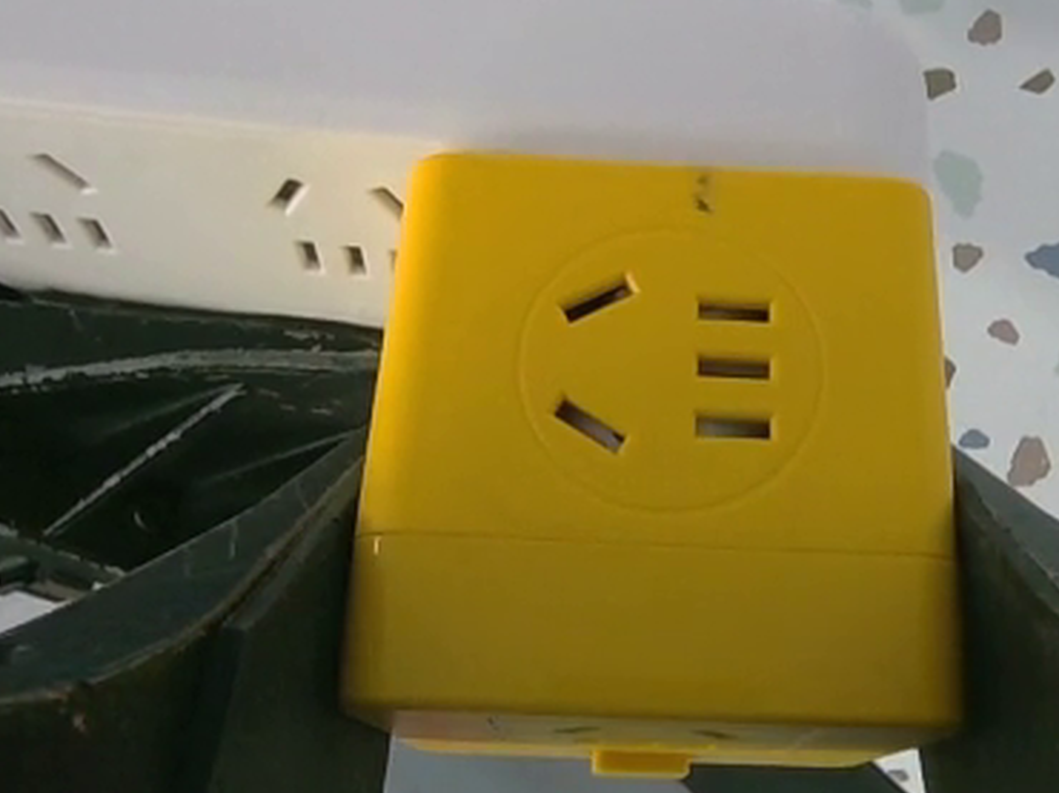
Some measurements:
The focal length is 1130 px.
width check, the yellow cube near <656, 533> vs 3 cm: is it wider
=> Yes
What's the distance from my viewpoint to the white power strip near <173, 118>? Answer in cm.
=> I'd say 13 cm.
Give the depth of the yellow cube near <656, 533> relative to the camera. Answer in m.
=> It's 0.11 m away.
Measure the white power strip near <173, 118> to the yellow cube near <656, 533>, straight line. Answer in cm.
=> I'd say 8 cm.
